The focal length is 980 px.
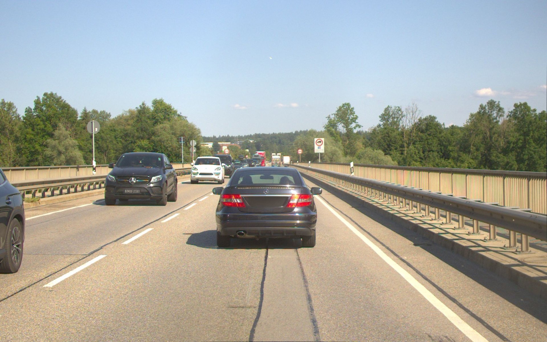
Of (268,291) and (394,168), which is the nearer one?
(268,291)

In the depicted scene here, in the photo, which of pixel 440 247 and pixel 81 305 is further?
pixel 440 247

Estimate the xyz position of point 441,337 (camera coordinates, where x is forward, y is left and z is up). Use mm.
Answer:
(8458, -1470, -1461)

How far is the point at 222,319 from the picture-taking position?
30.6ft

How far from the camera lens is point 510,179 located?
19766 millimetres

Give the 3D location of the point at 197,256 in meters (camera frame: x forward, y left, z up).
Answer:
(15.45, 1.18, -1.39)

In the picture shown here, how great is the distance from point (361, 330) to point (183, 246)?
8.62 metres

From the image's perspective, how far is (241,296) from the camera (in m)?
10.9

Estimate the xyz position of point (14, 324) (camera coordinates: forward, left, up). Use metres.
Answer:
(9.00, 2.38, -1.44)

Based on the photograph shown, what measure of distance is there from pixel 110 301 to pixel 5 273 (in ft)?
9.86

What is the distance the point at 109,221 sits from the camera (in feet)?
76.6

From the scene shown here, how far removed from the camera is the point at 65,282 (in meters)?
12.1

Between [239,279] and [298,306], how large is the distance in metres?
2.25

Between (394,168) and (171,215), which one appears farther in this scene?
(394,168)

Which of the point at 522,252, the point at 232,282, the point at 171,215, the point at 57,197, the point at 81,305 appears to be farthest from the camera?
the point at 57,197

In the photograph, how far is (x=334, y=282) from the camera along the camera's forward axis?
1213cm

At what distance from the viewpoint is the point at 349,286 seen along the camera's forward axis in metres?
11.9

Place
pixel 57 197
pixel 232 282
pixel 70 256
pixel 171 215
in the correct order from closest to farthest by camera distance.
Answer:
pixel 232 282
pixel 70 256
pixel 171 215
pixel 57 197

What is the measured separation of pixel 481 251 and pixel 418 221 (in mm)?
7139

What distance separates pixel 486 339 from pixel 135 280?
5.25m

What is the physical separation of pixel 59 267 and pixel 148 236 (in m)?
5.51

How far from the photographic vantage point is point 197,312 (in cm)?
983

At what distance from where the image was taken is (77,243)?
1758 cm
